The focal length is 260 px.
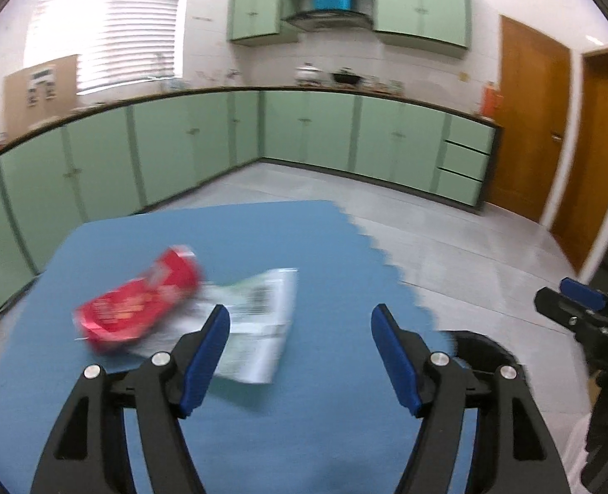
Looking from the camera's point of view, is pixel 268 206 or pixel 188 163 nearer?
pixel 268 206

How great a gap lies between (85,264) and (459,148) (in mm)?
2170

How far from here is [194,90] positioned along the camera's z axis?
57.36 inches

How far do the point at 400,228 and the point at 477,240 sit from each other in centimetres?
58.3

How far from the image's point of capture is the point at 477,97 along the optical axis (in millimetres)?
1687

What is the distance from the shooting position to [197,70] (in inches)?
73.66

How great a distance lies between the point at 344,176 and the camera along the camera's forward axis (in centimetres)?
219.4

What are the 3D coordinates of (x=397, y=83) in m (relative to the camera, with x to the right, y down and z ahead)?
(0.759, -1.318, 1.654)

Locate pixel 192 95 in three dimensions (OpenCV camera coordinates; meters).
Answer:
(-0.781, -1.071, 1.445)

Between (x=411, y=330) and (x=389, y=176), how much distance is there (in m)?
1.987

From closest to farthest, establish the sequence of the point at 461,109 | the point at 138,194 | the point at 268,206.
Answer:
the point at 268,206 < the point at 138,194 < the point at 461,109

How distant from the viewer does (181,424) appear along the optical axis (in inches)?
5.78

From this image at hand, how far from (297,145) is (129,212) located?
1566 mm

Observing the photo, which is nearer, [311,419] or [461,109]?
[311,419]

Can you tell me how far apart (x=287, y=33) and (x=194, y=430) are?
2.872 m

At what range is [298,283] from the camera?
0.292 m

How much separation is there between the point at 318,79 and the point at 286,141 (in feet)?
2.372

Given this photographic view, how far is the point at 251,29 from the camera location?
1856 mm

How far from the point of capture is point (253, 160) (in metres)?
2.391

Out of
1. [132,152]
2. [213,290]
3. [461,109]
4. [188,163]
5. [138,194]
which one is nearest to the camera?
[213,290]

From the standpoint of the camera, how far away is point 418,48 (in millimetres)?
1669

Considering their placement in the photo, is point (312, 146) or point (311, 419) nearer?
point (311, 419)

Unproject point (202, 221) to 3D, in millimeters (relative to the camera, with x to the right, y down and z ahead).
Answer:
(-170, -44, 405)
